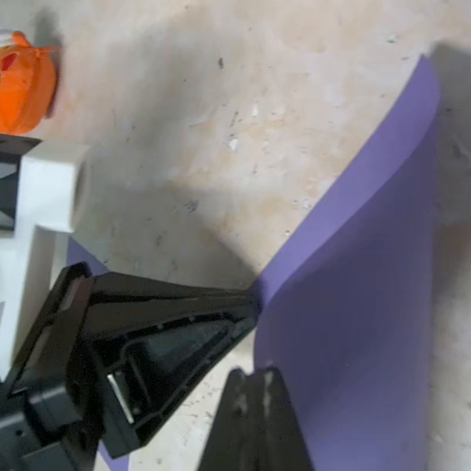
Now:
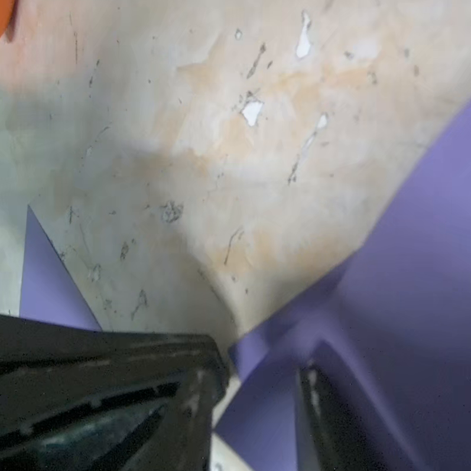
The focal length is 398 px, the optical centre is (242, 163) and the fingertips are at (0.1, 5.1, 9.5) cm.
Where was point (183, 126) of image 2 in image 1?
[195, 157]
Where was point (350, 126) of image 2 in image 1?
[277, 144]
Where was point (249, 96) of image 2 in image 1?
[231, 136]
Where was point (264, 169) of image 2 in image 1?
[241, 170]
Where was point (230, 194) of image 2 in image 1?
[224, 186]
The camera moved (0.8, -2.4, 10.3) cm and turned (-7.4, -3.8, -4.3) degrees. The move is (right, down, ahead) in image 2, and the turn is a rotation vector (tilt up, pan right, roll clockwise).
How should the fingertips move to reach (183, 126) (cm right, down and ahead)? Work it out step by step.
In image 1: (195, 157)
Lens distortion: small
Corrected for the turn = (195, 157) rotated by (7.4, 3.8, 4.3) degrees = (224, 103)
Parallax in x = 224 − 183 = 41 px
Pixels from centre = 224 − 242 = -18 px
Depth = (focal length × move right − pixels from centre × move ahead) ÷ parallax = (398 × 0.8 − (-18) × 10.3) ÷ 41 = (318.4 − (-185.4)) ÷ 41 = 503.8 ÷ 41 = 12.3 cm
Right of the camera = (x − centre x) × depth ÷ focal length = (183 − 242) × 12.3 ÷ 398 = -1.8 cm
Down from the camera = (y − centre y) × depth ÷ focal length = (126 − 163) × 12.3 ÷ 398 = -1.1 cm
Offset = (right, down, depth) − fingertips = (-1.8, -1.1, 12.3) − (0.1, 5.1, 9.5) = (-1.9, -6.2, 2.8) cm
Between the fingers? no
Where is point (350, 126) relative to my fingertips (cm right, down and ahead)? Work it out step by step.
In image 1: (277, 144)
Lens distortion: small
Corrected for the turn = (277, 144) rotated by (7.4, 3.8, 4.3) degrees = (308, 95)
Parallax in x = 308 − 350 = -42 px
Pixels from centre = 308 − 242 = 66 px
Depth = (focal length × move right − pixels from centre × move ahead) ÷ parallax = (398 × 0.8 − 66 × 10.3) ÷ (-42) = (318.4 − 679.8) ÷ (-42) = -361.4 ÷ (-42) = 8.6 cm
Right of the camera = (x − centre x) × depth ÷ focal length = (350 − 242) × 8.6 ÷ 398 = 2.3 cm
Down from the camera = (y − centre y) × depth ÷ focal length = (126 − 163) × 8.6 ÷ 398 = -0.8 cm
Offset = (right, down, depth) − fingertips = (2.3, -0.8, 8.6) − (0.1, 5.1, 9.5) = (2.2, -5.9, -0.9) cm
Between the fingers? no
